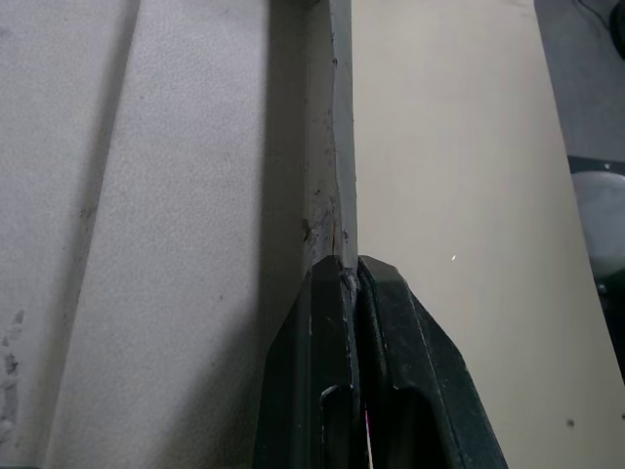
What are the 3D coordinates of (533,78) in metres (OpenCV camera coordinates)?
(0.096, -0.068, 0.164)

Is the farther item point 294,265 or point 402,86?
point 402,86

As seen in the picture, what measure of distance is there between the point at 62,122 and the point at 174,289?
0.06 metres

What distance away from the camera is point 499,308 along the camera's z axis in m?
0.13

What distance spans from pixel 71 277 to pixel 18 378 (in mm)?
24

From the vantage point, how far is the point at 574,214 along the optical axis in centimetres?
14.3

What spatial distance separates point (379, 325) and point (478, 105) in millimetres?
122

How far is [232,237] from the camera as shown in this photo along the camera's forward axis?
0.11 meters

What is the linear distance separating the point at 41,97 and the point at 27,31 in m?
0.03

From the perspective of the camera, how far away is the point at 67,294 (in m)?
0.09

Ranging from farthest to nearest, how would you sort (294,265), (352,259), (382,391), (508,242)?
(508,242)
(294,265)
(352,259)
(382,391)

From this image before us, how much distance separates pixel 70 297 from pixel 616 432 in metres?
0.16

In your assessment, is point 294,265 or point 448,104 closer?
point 294,265

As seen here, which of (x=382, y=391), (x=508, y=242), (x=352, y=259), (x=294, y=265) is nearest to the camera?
(x=382, y=391)

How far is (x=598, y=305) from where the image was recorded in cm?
13.3

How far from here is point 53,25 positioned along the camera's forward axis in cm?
12.2

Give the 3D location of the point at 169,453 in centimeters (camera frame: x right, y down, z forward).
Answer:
(-3.0, 4.6, 8.1)

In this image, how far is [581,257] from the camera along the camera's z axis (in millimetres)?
138

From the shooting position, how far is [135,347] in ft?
0.29

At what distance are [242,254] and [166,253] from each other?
0.78 inches

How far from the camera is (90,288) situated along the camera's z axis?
0.09 metres

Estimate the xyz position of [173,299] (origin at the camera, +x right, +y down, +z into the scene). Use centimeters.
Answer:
(-3.4, 1.6, 9.5)

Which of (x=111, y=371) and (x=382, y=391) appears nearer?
(x=382, y=391)
